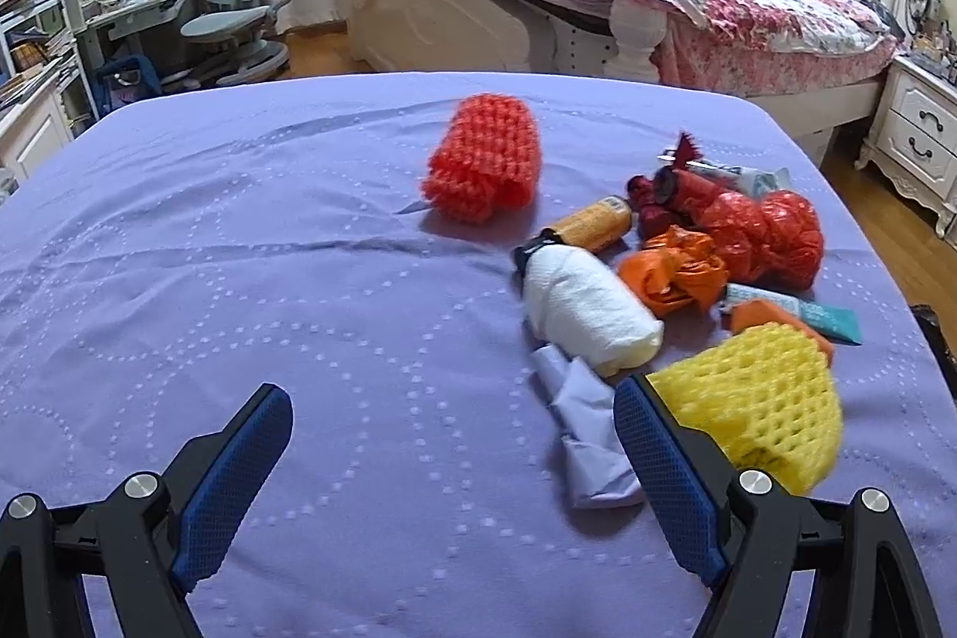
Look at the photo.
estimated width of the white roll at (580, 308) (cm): 3.7
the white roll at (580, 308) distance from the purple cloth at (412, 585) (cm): 11.8
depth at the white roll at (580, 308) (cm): 17.7
